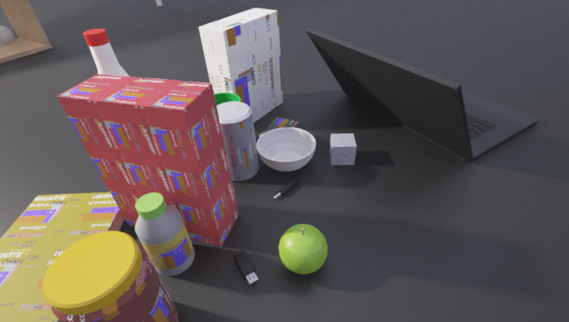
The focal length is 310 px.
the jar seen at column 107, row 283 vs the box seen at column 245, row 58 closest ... the jar
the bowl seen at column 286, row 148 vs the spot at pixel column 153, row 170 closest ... the spot at pixel column 153, row 170
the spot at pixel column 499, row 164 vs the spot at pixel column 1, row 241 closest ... the spot at pixel column 1, row 241
